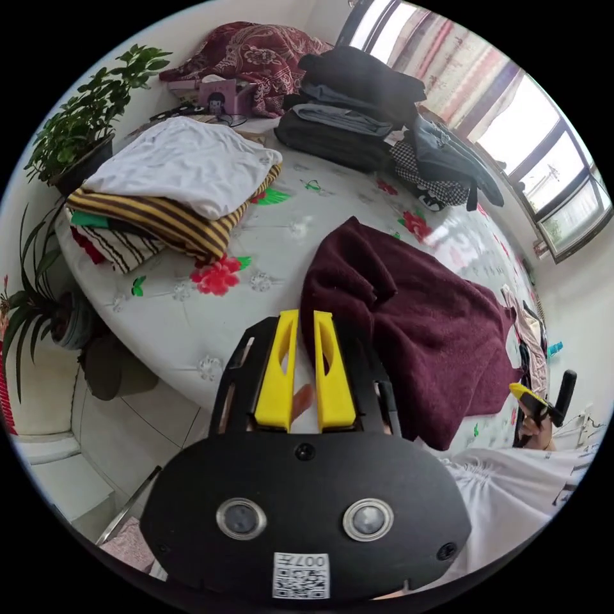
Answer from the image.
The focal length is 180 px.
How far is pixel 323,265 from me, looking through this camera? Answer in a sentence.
That's 260mm.
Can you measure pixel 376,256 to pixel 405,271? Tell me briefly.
approx 103mm
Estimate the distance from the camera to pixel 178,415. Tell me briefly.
About 806mm.
